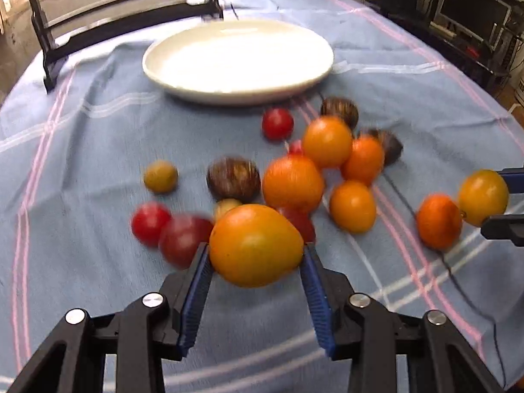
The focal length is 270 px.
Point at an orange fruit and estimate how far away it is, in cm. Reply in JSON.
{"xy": [255, 244], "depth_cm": 10.1}
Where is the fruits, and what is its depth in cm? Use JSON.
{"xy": [326, 144], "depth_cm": 18.3}
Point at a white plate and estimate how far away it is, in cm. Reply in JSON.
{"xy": [238, 63], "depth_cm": 34.0}
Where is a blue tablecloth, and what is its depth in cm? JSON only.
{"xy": [87, 143], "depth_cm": 24.7}
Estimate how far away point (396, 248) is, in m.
0.18
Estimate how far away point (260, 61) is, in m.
0.35
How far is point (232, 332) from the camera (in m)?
0.15
